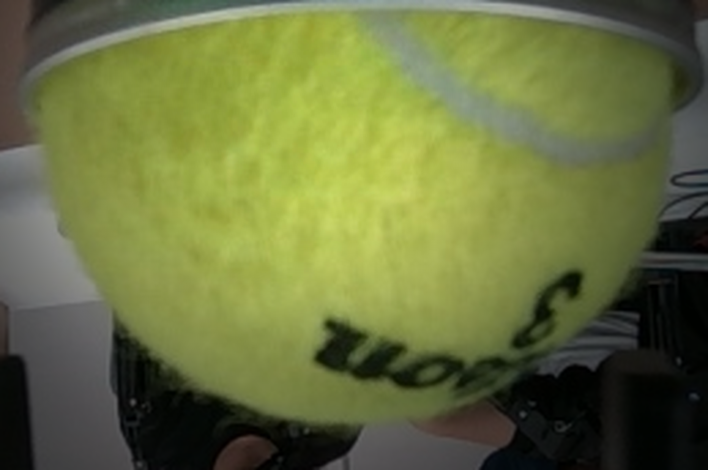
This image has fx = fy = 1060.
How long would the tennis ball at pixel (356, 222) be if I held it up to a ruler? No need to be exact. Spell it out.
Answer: Six centimetres
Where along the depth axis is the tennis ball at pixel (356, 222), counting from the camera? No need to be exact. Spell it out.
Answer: Nine centimetres
